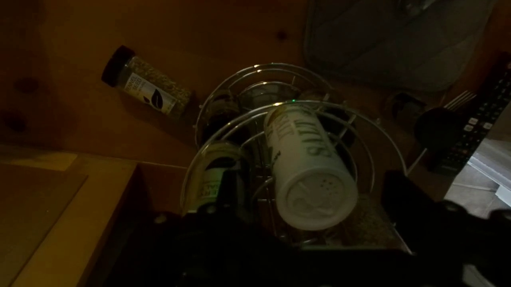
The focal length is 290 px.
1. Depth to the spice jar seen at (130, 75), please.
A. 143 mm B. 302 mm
B
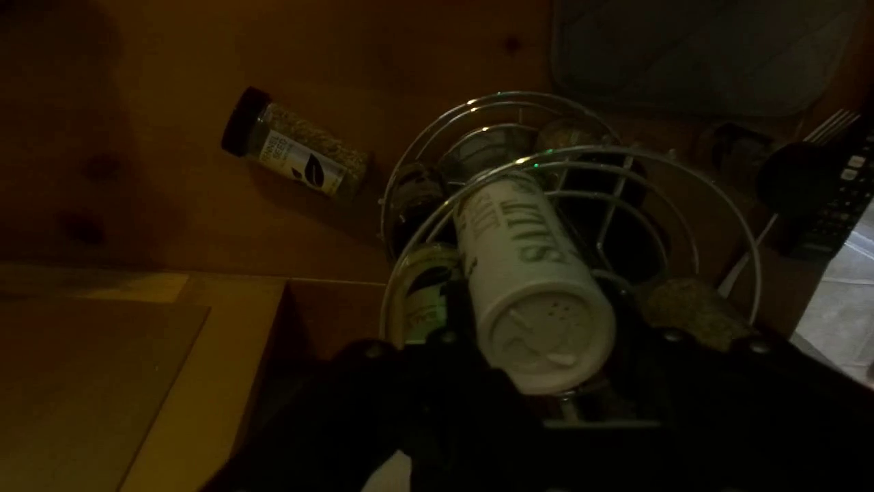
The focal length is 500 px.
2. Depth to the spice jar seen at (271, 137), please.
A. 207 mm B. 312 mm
B
